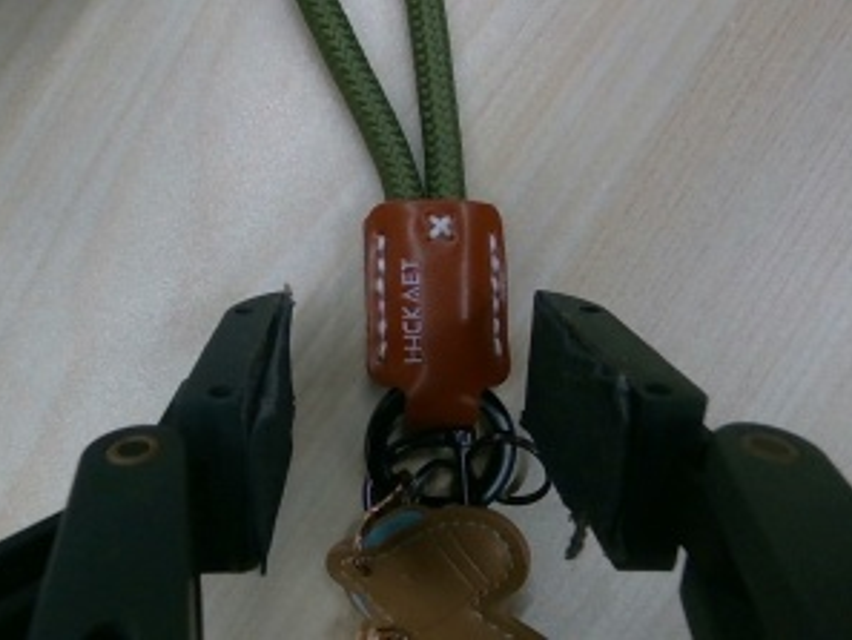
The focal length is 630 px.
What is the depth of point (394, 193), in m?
0.112
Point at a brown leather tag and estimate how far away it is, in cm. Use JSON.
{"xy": [437, 305], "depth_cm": 10.5}
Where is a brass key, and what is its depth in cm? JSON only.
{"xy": [428, 561], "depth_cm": 10.4}
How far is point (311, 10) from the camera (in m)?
0.112
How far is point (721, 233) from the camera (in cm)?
11.7
